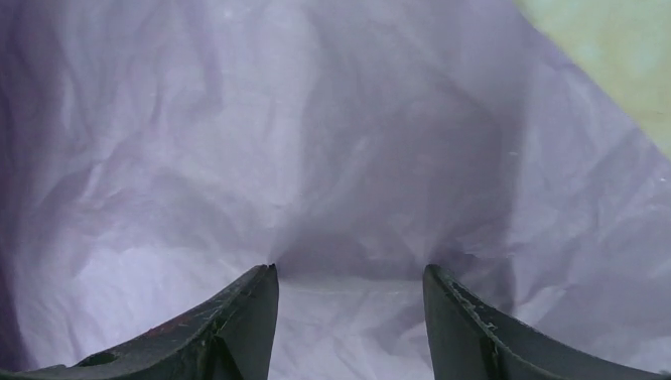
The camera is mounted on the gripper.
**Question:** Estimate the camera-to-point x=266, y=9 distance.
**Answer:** 13.7cm.

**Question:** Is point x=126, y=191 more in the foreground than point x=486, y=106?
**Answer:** Nope.

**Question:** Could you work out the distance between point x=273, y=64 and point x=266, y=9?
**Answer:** 1.6cm.

